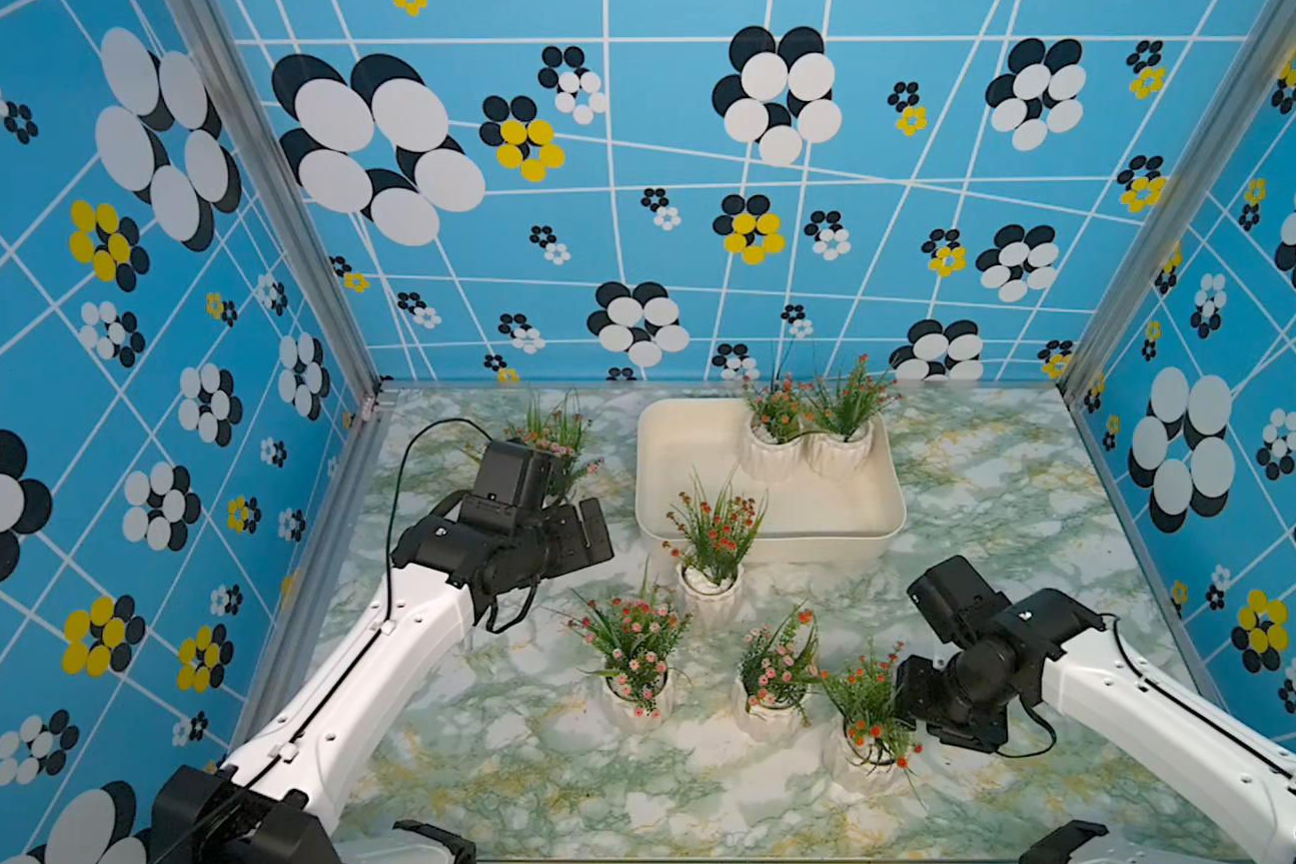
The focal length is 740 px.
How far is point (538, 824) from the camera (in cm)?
81.1
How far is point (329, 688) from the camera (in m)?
0.463
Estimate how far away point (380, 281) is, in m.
1.116
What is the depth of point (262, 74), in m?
0.879
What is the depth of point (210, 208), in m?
0.866
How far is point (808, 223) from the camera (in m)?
1.049
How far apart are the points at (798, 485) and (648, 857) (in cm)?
53.9
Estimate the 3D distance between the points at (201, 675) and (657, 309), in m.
0.774
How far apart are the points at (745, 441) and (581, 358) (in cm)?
33.2
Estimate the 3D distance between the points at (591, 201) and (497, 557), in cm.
60.8
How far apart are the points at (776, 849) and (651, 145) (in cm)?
85.3
